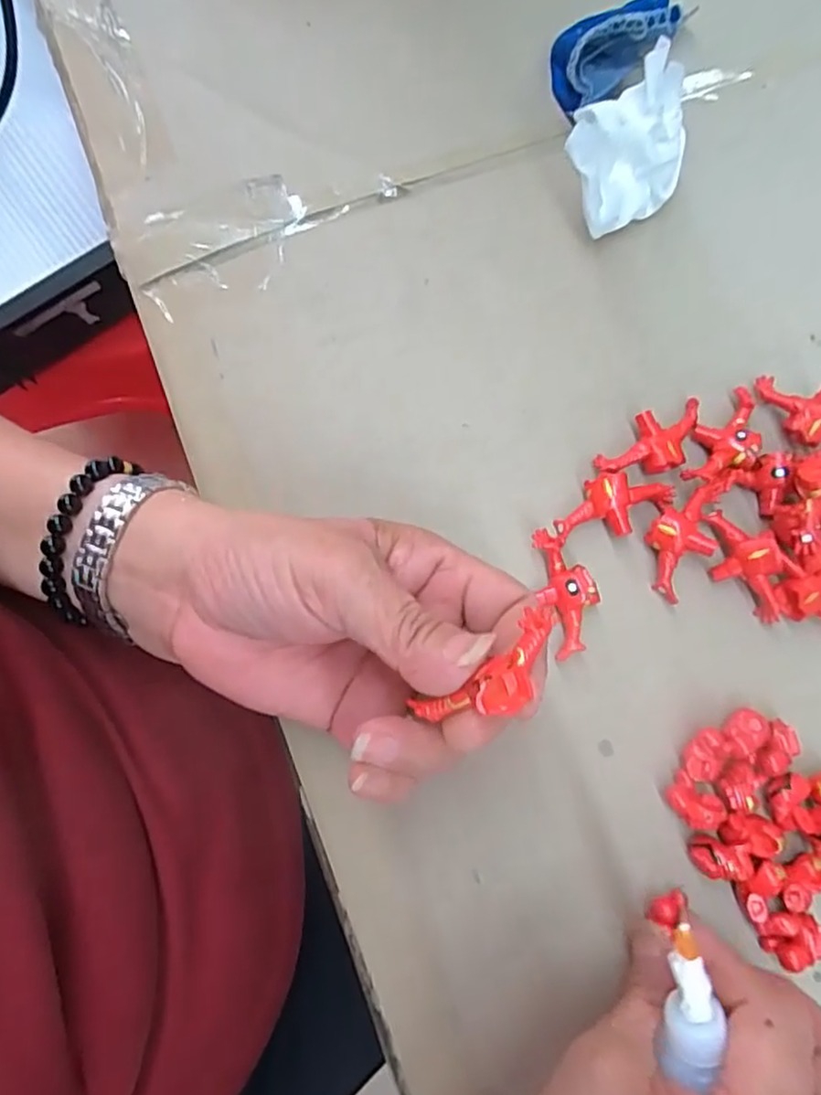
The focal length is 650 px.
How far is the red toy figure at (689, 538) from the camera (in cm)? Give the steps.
Edges: (726, 489), (653, 582)
True size ~ 4.7 cm
Apparent size = sqrt((726 - 653)**2 + (582 - 489)**2) = 118 px
Depth = focal length * true size / apparent size = 650 * 4.7 / 118 = 25.9 cm
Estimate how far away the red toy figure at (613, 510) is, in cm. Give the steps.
Edges: (553, 524), (673, 489)
True size ~ 5.0 cm
Apparent size = sqrt((673 - 553)**2 + (524 - 489)**2) = 125 px
Depth = focal length * true size / apparent size = 650 * 5.0 / 125 = 26.0 cm
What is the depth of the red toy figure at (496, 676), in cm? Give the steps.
Edges: (417, 719), (554, 611)
True size ~ 4.9 cm
Apparent size = sqrt((554 - 417)**2 + (719 - 611)**2) = 174 px
Depth = focal length * true size / apparent size = 650 * 4.9 / 174 = 18.3 cm
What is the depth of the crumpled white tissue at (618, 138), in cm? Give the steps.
Edges: (664, 37), (594, 239)
True size ~ 9.0 cm
Apparent size = sqrt((664 - 594)**2 + (239 - 37)**2) = 214 px
Depth = focal length * true size / apparent size = 650 * 9.0 / 214 = 27.3 cm
